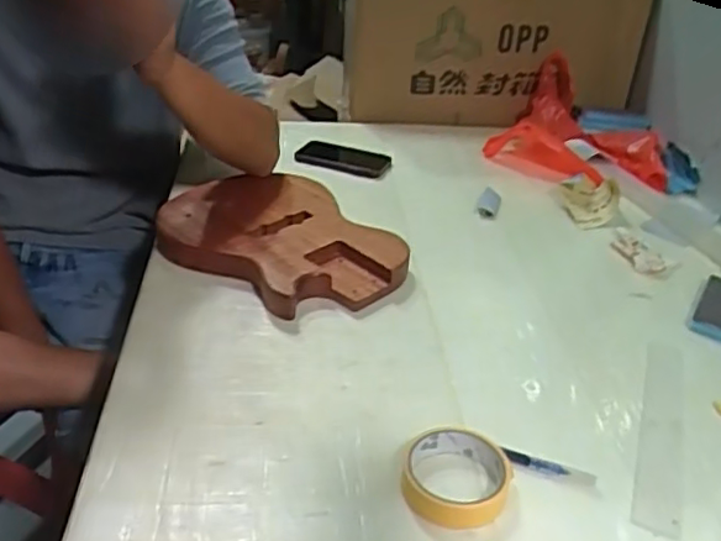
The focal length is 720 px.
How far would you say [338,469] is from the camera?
0.587 meters

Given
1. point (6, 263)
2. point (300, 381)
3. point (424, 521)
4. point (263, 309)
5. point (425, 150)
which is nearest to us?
point (424, 521)

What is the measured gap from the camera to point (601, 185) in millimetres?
1029

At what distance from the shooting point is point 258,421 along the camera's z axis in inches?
24.69

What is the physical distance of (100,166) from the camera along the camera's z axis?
1.052 meters

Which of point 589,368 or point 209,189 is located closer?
point 589,368

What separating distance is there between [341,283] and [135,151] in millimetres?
460

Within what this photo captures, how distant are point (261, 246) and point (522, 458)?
36.5cm

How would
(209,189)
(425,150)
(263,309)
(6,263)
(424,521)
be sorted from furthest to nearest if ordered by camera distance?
(425,150), (6,263), (209,189), (263,309), (424,521)

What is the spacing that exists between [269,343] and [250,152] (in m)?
0.319

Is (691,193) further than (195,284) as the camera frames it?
Yes

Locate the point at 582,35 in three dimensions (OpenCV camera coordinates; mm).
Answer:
(367, -390, 1188)

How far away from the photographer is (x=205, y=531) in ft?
1.739

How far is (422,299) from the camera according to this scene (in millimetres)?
798

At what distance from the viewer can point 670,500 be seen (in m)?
0.581

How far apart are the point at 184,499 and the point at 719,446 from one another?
47.0cm

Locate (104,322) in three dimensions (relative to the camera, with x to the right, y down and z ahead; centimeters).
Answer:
(-35.9, 7.4, 100.5)

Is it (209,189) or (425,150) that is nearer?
(209,189)

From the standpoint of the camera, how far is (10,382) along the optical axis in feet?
2.837

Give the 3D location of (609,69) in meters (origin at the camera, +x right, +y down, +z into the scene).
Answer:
(0.427, -0.345, 1.232)

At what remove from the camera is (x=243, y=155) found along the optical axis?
94.2 cm

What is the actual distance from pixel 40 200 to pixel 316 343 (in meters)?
0.559

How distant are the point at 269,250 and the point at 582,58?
71.8 cm
